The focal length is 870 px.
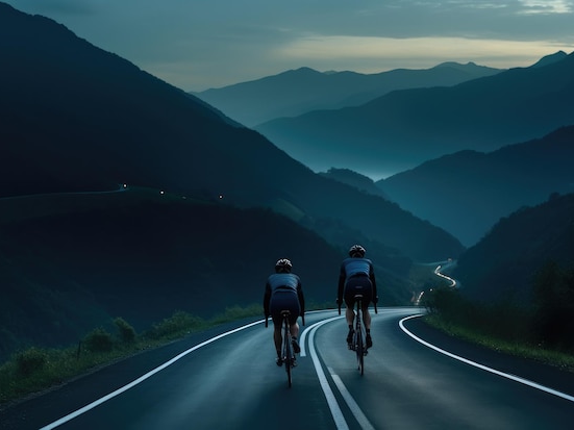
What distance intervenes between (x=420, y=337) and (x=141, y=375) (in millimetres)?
13472

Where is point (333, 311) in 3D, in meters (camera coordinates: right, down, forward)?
(3.06, 6.32, 56.83)

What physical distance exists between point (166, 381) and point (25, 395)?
8.86ft

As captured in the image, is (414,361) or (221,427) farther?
(414,361)

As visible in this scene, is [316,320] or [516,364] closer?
[516,364]

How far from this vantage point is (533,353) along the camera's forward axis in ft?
66.9

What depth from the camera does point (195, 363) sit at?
67.3 ft

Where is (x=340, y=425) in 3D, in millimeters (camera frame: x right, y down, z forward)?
(657, 2602, 10764)

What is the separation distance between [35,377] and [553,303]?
2015cm

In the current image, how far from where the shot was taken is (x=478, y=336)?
2841 centimetres

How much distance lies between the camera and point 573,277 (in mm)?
31542

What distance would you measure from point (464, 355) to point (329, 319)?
81.7ft

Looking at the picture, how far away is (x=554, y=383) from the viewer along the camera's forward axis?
14.5m

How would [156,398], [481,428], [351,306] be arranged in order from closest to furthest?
[481,428] → [156,398] → [351,306]

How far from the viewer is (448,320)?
130 feet

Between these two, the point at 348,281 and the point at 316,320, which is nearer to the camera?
the point at 348,281

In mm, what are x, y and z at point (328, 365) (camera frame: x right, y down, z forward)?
(929, 3367, 19409)

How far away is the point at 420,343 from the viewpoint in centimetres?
2645

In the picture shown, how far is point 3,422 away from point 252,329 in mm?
25108

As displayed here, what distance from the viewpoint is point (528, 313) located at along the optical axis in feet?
112

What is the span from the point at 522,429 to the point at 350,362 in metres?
10.1

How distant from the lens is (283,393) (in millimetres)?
14394

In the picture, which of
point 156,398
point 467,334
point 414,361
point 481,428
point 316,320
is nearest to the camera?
point 481,428
